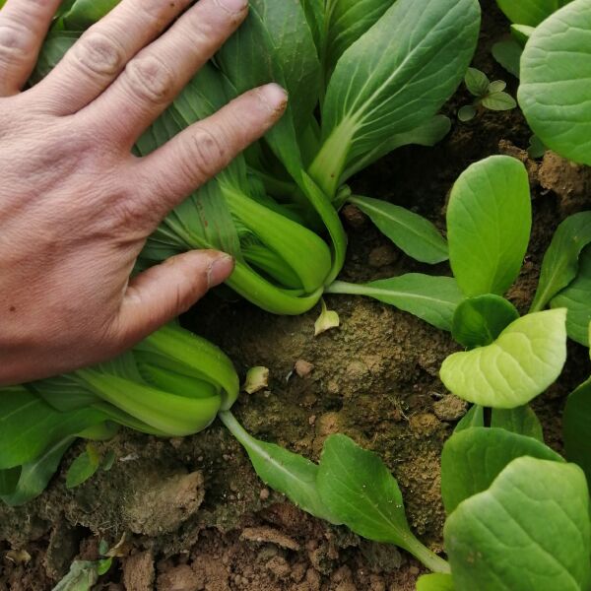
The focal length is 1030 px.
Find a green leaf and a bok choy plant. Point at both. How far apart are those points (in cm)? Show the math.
Green leaf: pixel (489, 225), depth: about 41.0 cm
Bok choy plant: pixel (484, 286), depth: about 43.0 cm
Gap in the image plane: about 2.4 cm
Depth gap = 43.0 - 41.0 = 2.0 cm
Total distance = sqrt(gap in the image plane^2 + depth gap^2) = sqrt(2.4^2 + 2.0^2) = 3.1 cm
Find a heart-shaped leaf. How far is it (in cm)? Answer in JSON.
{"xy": [511, 362], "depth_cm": 37.4}
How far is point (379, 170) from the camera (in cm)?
51.8
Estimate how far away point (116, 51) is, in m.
0.423
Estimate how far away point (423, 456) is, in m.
0.483
